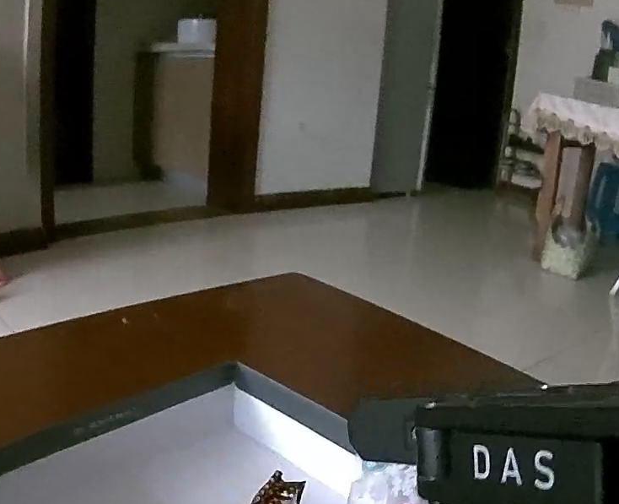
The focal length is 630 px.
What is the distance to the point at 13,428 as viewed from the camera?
34.7 centimetres

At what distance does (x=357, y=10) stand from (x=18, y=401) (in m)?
3.290

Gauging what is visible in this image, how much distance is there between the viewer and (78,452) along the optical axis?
11.83 inches

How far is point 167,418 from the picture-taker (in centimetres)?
34.4

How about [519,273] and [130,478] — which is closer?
[130,478]

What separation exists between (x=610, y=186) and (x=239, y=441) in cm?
380.7

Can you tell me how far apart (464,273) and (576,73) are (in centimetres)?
274.7

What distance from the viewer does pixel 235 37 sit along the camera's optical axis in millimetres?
2969

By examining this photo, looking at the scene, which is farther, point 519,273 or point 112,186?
point 112,186

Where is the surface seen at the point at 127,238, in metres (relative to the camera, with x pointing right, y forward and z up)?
(-0.739, 2.554, 0.070)

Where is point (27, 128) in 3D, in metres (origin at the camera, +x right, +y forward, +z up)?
(-1.029, 2.199, 0.501)

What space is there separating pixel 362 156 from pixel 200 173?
918 millimetres

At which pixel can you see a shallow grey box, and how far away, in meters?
(110,422), 0.313 meters

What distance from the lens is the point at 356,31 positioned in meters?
3.343

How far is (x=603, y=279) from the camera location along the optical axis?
2.863 meters

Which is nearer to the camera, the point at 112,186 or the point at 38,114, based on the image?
the point at 38,114

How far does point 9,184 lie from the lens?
7.220ft

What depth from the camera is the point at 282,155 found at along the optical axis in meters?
3.219
